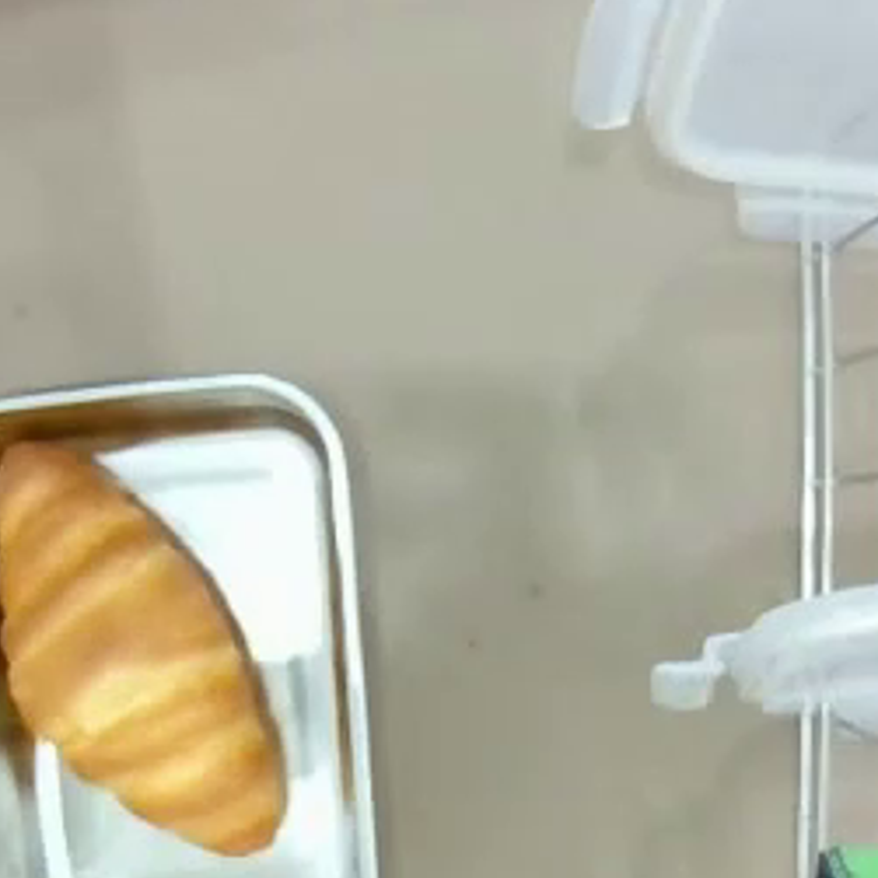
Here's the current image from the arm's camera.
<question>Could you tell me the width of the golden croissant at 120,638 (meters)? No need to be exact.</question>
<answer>0.07 m.</answer>
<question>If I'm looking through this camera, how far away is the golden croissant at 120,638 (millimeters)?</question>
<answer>365 mm.</answer>
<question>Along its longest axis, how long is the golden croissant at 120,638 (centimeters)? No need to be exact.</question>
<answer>14 cm.</answer>
